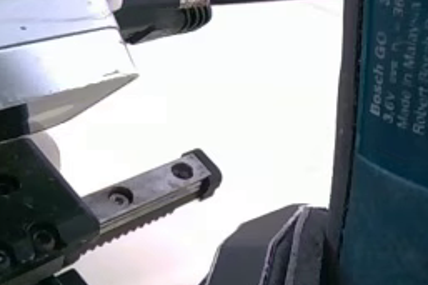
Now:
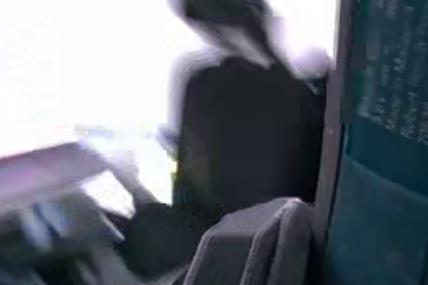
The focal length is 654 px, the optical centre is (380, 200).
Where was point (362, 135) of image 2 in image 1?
on the gripper
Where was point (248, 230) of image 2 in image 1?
on the gripper
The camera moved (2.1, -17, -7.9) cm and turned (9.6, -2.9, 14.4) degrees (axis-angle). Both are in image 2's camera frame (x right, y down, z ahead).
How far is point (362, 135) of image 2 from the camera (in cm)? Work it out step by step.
In image 1: it moves with the camera, so can't triangulate
Depth ≈ 6.5 cm
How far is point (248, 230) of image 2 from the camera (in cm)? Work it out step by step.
In image 1: it moves with the camera, so can't triangulate
Depth ≈ 7.9 cm
